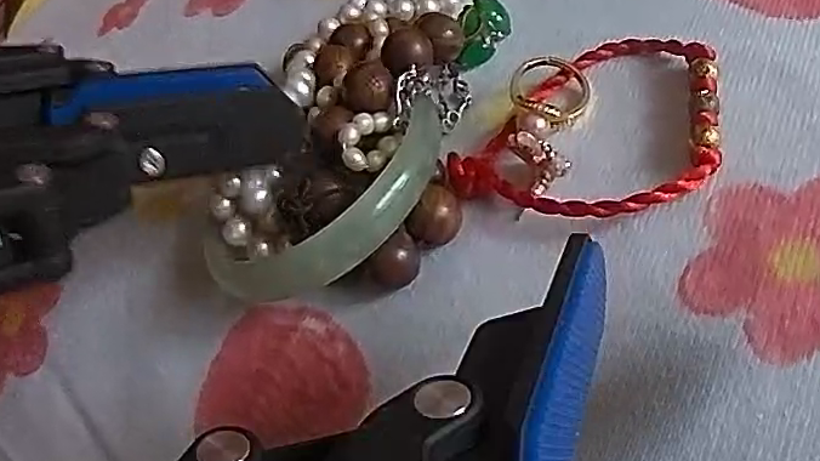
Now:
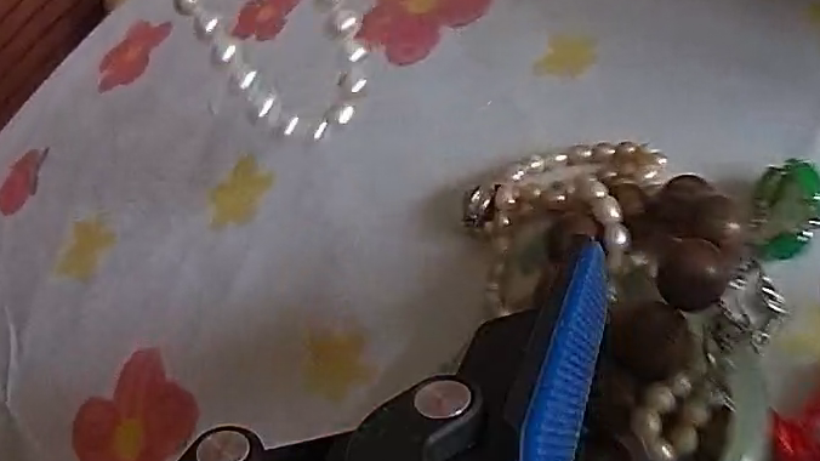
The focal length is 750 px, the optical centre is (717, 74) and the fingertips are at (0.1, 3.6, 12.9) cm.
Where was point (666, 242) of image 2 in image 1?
[388, 31]
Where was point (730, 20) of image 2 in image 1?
out of view
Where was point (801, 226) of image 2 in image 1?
[485, 38]
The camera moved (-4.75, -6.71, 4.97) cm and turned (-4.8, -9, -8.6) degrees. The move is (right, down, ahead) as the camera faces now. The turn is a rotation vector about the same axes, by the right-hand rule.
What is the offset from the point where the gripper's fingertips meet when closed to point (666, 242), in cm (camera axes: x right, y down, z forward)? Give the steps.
Same point in image 1: (388, 31)
Lens distortion: large, but it mostly cancels out here
Corrected for the turn = (388, 31) rotated by (4.8, 9, 8.6) degrees = (532, -67)
Shift in y = -67 − 242 = -309 px
Pixels from centre = -67 − 74 = -141 px
Depth = (focal length × move down − pixels from centre × move ahead) / shift = (750 × (-6.71) − (-141) × 4.97) / (-309) = (-5032.5 − (-700.77)) / (-309) = -4331.73 / (-309) = 14.0 cm
Right of the camera = (x − centre x) × depth / focal length = (666 − 717) × 14.0 / 750 = -1.0 cm
Down from the camera = (y − centre y) × depth / focal length = (242 − 74) × 14.0 / 750 = 3.1 cm
Offset = (right, down, depth) − fingertips = (-1.0, 3.1, 14.0) − (0.1, 3.6, 12.9) = (-1.1, -0.5, 1.1) cm
Between the fingers? maybe
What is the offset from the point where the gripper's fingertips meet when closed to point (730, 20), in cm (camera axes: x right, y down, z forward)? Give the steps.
Same point in image 1: out of view, so can't triangulate
Depth by eye ≈ 21.4 cm
Right of the camera = (x − centre x) × depth / focal length = (730 − 717) × 21.4 / 750 = 0.4 cm
Down from the camera = (y − centre y) × depth / focal length = (20 − 74) × 21.4 / 750 = -1.5 cm
Offset = (right, down, depth) − fingertips = (0.4, -1.5, 21.4) − (0.1, 3.6, 12.9) = (0.3, -5.1, 8.5) cm
Between the fingers? no
